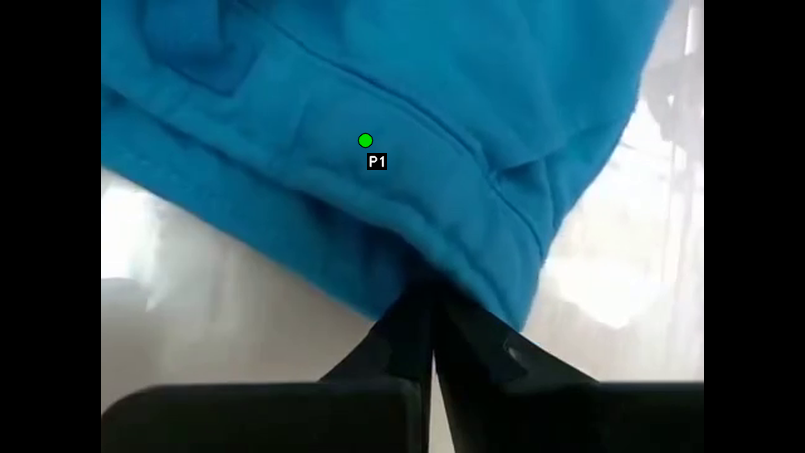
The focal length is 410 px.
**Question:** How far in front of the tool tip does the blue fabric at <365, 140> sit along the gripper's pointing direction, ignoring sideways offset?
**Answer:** 0.017 m

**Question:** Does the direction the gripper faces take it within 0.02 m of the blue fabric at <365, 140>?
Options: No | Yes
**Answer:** No

